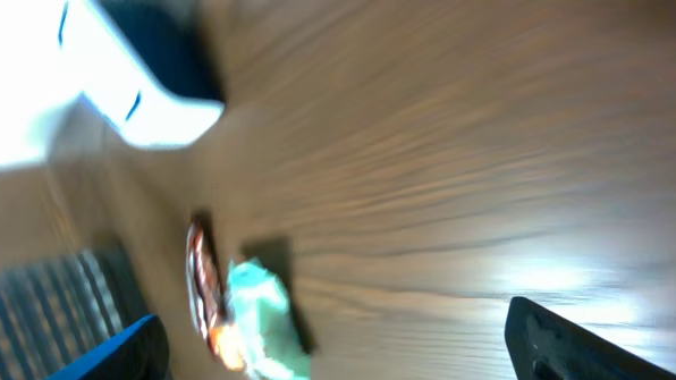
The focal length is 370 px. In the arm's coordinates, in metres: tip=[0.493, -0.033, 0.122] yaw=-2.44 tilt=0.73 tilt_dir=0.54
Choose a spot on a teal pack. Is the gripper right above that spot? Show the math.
Teal pack: at (267, 323)
Where the gripper would land: (497, 211)
Offset right in the image ≈ -0.166 m
Offset up in the image ≈ -0.140 m
Image right, in the arm's axes = (cos(yaw), sin(yaw)) = (cos(-2.44), sin(-2.44)) = (-0.764, -0.645)
Image up, in the arm's axes = (-sin(yaw), cos(yaw)) = (0.645, -0.764)
Move = offset right * image right + offset up * image up = -0.166 * (-0.764, -0.645) + (-0.140) * (0.645, -0.764) = (0.037, 0.214) m
Target = tip + move = (0.493, -0.033) + (0.037, 0.214) = (0.530, 0.181) m
Distance to move = sqrt(0.037^2 + 0.214^2) = 0.217 m
Lined up (within 0.02 m)? 0.217 >= 0.02, so no
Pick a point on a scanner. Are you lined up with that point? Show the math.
Scanner: at (113, 78)
Where the gripper would land: (497, 211)
Offset right in the image ≈ -0.288 m
Offset up in the image ≈ 0.064 m
Image right, in the arm's axes = (cos(yaw), sin(yaw)) = (cos(-2.44), sin(-2.44)) = (-0.764, -0.645)
Image up, in the arm's axes = (-sin(yaw), cos(yaw)) = (0.645, -0.764)
Move = offset right * image right + offset up * image up = -0.288 * (-0.764, -0.645) + 0.064 * (0.645, -0.764) = (0.261, 0.137) m
Target = tip + move = (0.493, -0.033) + (0.261, 0.137) = (0.754, 0.104) m
Distance to move = sqrt(0.261^2 + 0.137^2) = 0.295 m
Lined up (within 0.02 m)? 0.295 >= 0.02, so no
